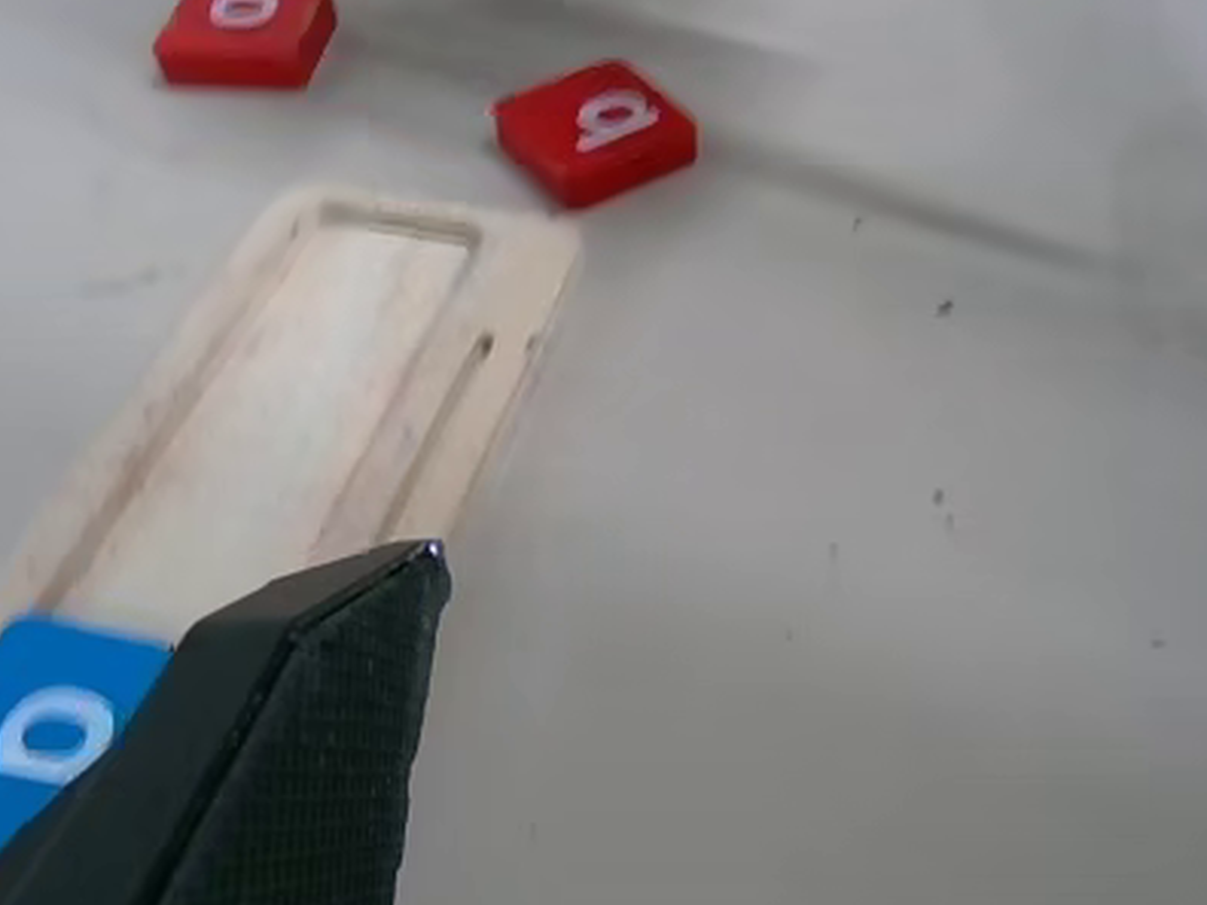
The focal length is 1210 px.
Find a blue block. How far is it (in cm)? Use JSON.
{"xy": [50, 696], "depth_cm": 15.0}
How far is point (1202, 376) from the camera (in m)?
0.211
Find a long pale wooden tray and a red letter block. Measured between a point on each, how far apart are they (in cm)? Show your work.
Long pale wooden tray: at (321, 412), depth ≈ 19.2 cm
Red letter block: at (592, 132), depth ≈ 23.2 cm
Offset across the image ≈ 6.9 cm
Depth offset = 23.2 - 19.2 = 4.0 cm
Distance = √(offset across the image² + depth offset²) = √(6.9² + 4.0²) = 8.0 cm
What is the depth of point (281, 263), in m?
0.215
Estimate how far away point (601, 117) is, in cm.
23.5
